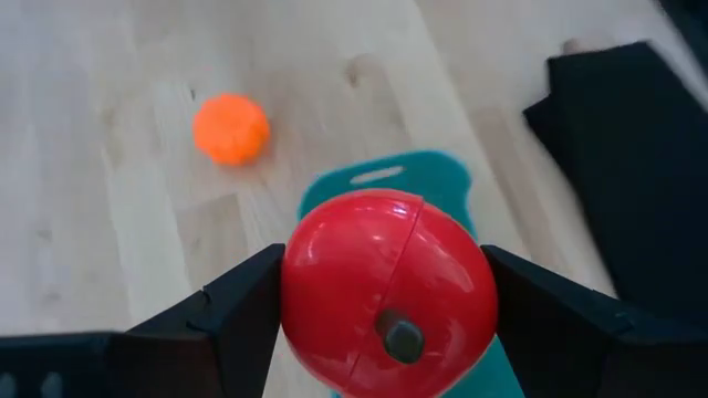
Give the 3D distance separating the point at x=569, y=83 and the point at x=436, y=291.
Somewhere around 0.220 meters.
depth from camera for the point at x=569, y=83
That's 0.233 meters.
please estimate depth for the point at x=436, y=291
Its depth is about 0.079 meters.
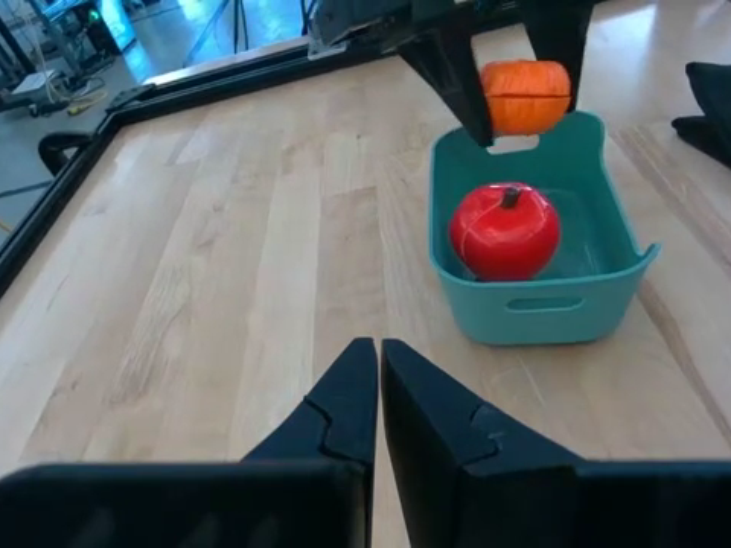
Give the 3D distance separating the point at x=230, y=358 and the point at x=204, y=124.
Somewhere around 0.378 meters.
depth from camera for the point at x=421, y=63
That's 0.261 meters.
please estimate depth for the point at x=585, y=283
Its depth is about 0.219 meters.
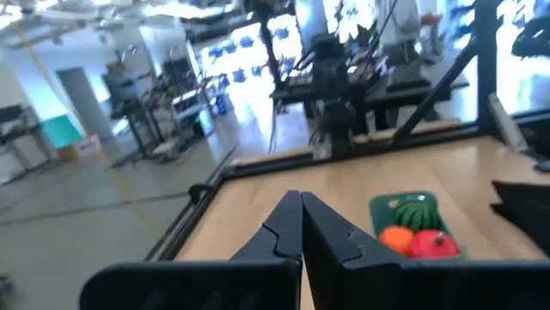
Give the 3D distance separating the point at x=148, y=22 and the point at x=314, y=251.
Somewhere around 5.379 meters.
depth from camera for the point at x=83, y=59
That's 4.524 meters.
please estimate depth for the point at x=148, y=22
Its depth is about 4.498 meters.
